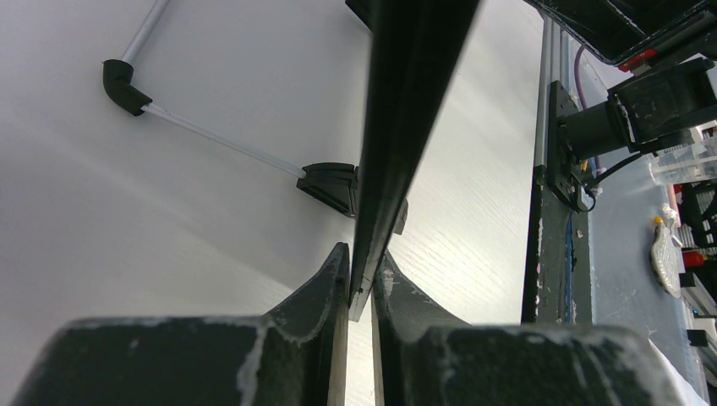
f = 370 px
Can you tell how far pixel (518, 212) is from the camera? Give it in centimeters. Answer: approximately 37.2 centimeters
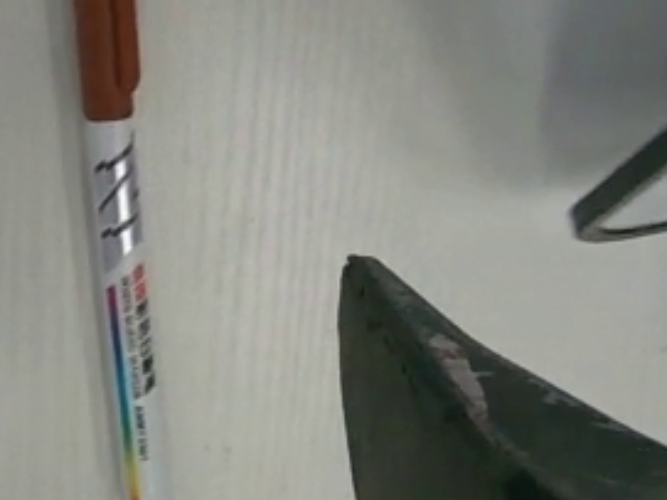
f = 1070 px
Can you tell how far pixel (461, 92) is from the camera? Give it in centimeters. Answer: approximately 24.8 centimeters
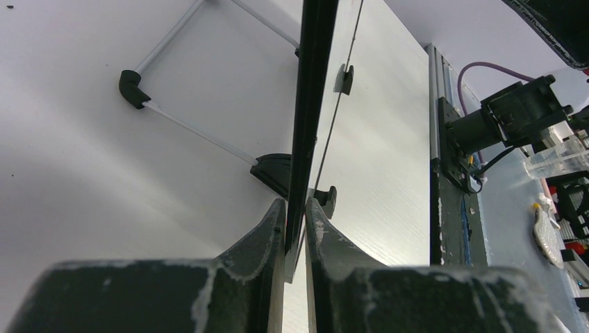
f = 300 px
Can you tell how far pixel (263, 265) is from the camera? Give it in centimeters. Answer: approximately 7.0 centimeters
